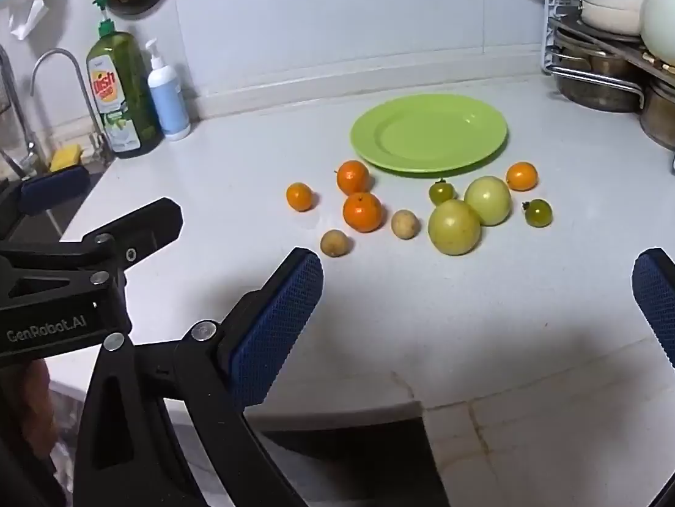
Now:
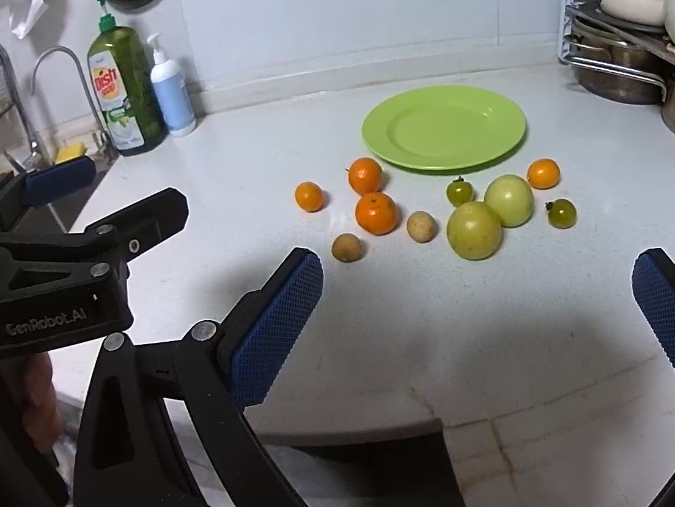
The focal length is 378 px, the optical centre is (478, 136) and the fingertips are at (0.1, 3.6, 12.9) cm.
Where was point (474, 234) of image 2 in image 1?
[454, 229]
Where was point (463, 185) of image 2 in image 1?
[444, 186]
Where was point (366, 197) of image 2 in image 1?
[353, 196]
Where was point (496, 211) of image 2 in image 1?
[475, 210]
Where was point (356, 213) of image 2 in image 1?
[344, 211]
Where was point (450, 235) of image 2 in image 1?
[432, 231]
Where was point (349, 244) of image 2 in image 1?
[336, 240]
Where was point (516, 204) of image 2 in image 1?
[495, 203]
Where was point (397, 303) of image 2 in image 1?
[381, 295]
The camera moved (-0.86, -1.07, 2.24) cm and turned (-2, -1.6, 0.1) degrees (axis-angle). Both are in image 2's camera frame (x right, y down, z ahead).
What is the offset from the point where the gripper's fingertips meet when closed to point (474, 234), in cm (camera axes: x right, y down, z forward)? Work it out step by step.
In image 1: (454, 229)
Lens distortion: small
With the camera's turn undone = (454, 229) rotated by (2, 1.6, -0.1) degrees = (465, 215)
Parallax in y = 215 − 234 = -19 px
Pixels from centre = 215 − 136 = 79 px
Depth = (focal length × move down − pixels from centre × move ahead) / parallax = (378 × (-1.07) − 79 × 2.24) / (-19) = (-404.46 − 176.96) / (-19) = -581.42 / (-19) = 30.6 cm
Right of the camera ≈ -0.3 cm
Down from the camera ≈ 8.1 cm
Offset = (right, down, depth) − fingertips = (-0.3, 8.1, 30.6) − (0.1, 3.6, 12.9) = (-0.4, 4.5, 17.7) cm
Between the fingers? no
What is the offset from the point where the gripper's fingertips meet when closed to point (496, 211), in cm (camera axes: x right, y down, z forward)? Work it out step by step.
In image 1: (475, 210)
Lens distortion: small
With the camera's turn undone = (475, 210) rotated by (2, 1.6, -0.1) degrees = (486, 196)
Parallax in y = 196 − 211 = -15 px
Pixels from centre = 196 − 136 = 60 px
Depth = (focal length × move down − pixels from centre × move ahead) / parallax = (378 × (-1.07) − 60 × 2.24) / (-15) = (-404.46 − 134.4) / (-15) = -538.86 / (-15) = 35.9 cm
Right of the camera = (x − centre x) × depth / focal length = (496 − 478) × 35.9 / 378 = 1.7 cm
Down from the camera = (y − centre y) × depth / focal length = (211 − 136) × 35.9 / 378 = 7.1 cm
Offset = (right, down, depth) − fingertips = (1.7, 7.1, 35.9) − (0.1, 3.6, 12.9) = (1.6, 3.5, 23.0) cm
Between the fingers? no
